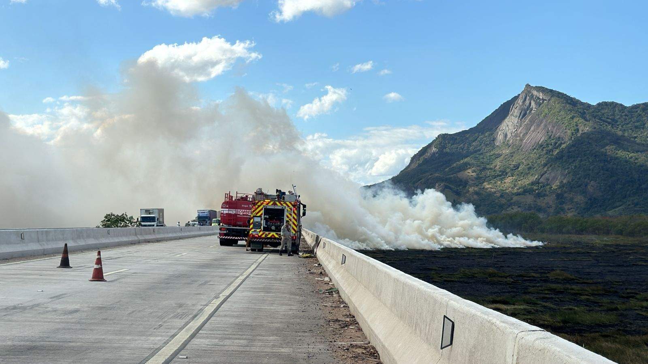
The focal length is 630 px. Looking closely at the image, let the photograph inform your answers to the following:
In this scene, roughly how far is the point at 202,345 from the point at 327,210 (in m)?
63.6

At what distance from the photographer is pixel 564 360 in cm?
322

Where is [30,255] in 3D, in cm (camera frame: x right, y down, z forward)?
(-1084, 273, 2319)

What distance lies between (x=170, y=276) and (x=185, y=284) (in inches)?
75.8

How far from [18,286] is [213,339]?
7.06m

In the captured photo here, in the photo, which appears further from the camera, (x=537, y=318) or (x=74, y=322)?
(x=537, y=318)

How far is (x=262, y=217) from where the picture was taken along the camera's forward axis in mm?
30688

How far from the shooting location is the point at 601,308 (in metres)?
21.8

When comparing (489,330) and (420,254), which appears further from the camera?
(420,254)

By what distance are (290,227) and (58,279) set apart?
620 inches

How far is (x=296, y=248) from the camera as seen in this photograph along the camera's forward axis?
3027 cm

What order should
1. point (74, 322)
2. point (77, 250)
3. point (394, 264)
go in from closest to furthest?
point (74, 322), point (77, 250), point (394, 264)

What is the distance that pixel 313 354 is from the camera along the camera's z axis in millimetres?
7699

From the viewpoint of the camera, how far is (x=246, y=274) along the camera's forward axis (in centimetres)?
1850

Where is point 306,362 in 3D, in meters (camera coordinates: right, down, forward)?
(-0.20, 2.09, 7.22)

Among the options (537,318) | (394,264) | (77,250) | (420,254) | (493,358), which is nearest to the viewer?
(493,358)

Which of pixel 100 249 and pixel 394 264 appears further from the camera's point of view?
pixel 394 264

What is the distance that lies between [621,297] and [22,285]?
22594 mm

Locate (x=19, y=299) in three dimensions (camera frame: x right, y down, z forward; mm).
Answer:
(-5494, 2131, 11312)

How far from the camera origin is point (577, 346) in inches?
142

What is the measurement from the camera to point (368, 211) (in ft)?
251

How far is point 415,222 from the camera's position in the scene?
7750 centimetres

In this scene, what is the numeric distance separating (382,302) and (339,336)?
39.7 inches
